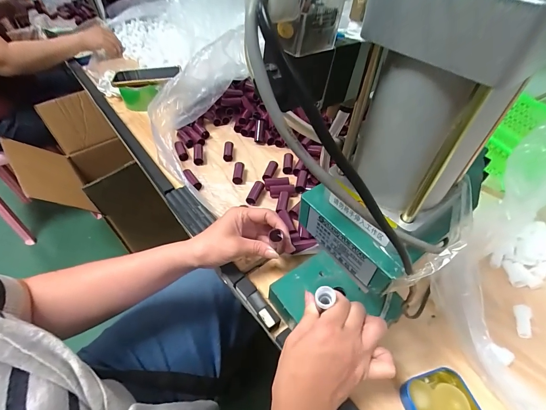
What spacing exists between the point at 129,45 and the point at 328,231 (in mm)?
1073

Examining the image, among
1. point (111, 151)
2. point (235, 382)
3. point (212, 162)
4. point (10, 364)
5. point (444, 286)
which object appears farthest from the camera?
point (111, 151)

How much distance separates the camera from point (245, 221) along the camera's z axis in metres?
0.38

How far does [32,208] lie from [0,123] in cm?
53.3

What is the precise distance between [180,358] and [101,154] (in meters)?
0.80

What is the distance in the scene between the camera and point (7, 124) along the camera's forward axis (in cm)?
86.7

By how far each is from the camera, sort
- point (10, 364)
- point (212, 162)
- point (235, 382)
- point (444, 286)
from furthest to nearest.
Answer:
point (235, 382) > point (212, 162) > point (444, 286) > point (10, 364)

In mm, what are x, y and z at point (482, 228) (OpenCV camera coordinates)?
(283, 32, 382)

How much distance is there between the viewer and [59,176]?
0.84 m

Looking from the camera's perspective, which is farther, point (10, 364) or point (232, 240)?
point (232, 240)

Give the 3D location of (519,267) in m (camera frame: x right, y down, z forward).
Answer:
(0.375, 0.096, 0.431)

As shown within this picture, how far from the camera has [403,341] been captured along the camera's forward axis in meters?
0.37

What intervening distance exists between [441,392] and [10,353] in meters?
0.41

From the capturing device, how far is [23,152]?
832 millimetres

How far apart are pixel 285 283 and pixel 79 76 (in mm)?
866

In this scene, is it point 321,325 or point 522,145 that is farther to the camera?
point 522,145

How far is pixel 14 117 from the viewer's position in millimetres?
900

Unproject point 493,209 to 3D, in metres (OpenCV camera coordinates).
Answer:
(0.304, 0.006, 0.391)

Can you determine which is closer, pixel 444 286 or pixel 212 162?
pixel 444 286

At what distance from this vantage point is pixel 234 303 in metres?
0.54

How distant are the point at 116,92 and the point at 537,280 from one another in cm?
94.2

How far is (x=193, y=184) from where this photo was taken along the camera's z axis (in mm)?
514

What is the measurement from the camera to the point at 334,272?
382 mm
